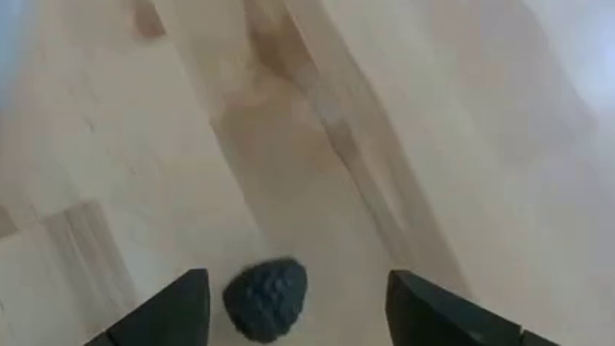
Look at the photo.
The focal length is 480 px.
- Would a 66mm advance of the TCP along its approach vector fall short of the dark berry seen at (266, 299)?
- No
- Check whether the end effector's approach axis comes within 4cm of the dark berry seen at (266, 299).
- Yes
